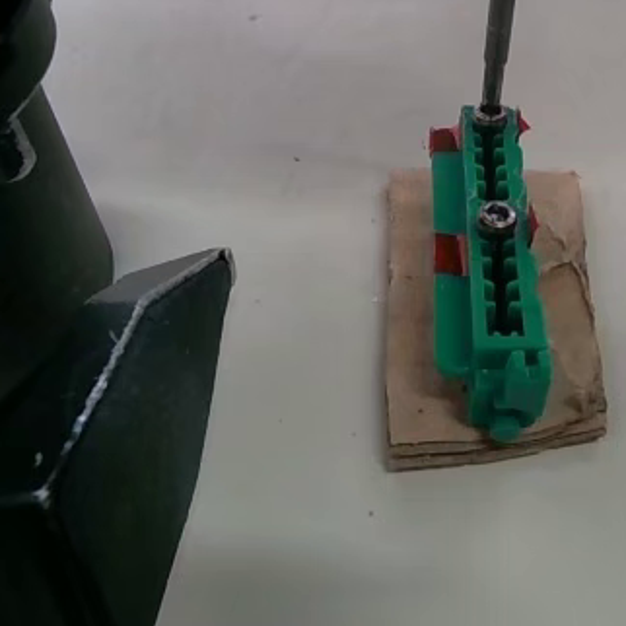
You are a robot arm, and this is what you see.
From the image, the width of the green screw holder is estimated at 1.3 centimeters.
